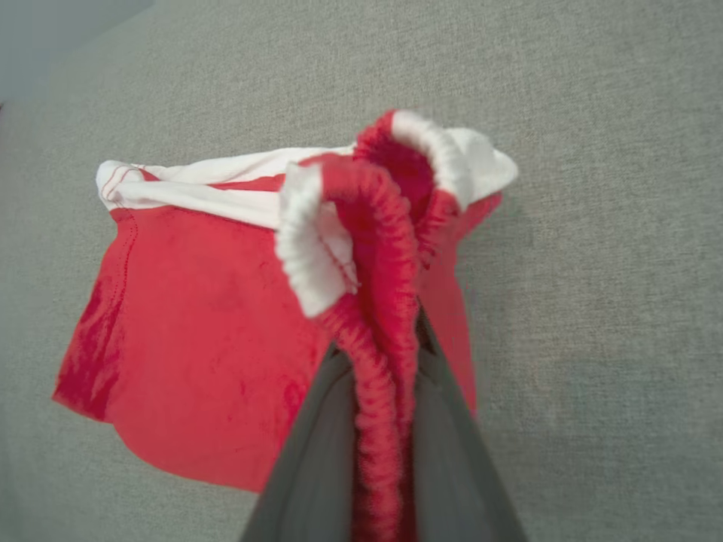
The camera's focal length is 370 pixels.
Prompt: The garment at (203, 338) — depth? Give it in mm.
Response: 196 mm.

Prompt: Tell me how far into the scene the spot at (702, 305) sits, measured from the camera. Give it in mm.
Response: 129 mm.

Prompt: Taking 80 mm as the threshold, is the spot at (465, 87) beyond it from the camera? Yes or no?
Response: Yes.

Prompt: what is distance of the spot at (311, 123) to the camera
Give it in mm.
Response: 212 mm.

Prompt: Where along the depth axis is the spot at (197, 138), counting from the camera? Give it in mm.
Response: 247 mm.

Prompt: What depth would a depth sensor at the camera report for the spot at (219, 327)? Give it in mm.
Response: 192 mm.

